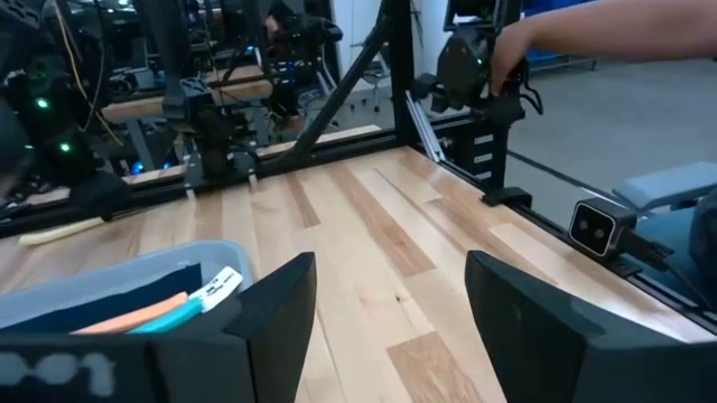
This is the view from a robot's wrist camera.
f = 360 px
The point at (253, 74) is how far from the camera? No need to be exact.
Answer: 78 inches
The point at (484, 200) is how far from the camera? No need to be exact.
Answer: 20 inches
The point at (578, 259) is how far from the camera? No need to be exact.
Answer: 15 inches
